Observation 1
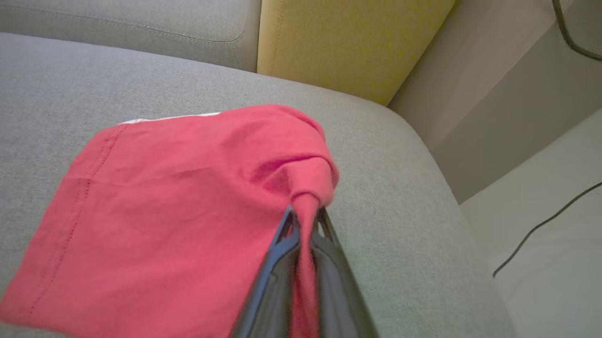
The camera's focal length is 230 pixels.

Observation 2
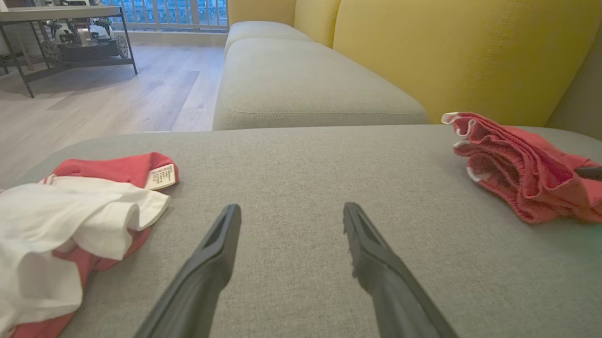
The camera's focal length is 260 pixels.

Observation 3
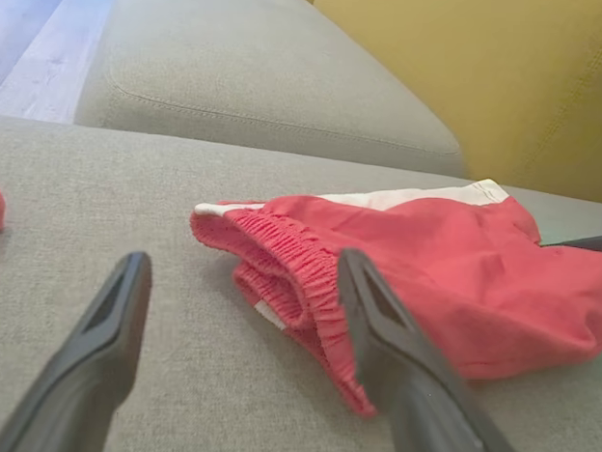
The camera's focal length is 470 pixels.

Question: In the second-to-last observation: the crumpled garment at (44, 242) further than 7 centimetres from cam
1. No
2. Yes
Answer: 2. Yes

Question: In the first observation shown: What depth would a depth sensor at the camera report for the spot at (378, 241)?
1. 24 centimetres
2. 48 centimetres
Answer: 1. 24 centimetres

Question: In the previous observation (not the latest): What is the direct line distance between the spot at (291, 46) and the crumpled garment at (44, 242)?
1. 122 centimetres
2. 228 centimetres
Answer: 1. 122 centimetres

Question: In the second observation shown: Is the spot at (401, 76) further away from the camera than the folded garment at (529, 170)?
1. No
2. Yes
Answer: 2. Yes

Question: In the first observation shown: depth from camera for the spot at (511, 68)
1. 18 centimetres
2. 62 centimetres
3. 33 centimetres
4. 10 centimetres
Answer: 3. 33 centimetres

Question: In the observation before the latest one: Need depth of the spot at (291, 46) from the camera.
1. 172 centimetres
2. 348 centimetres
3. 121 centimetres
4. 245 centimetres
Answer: 3. 121 centimetres

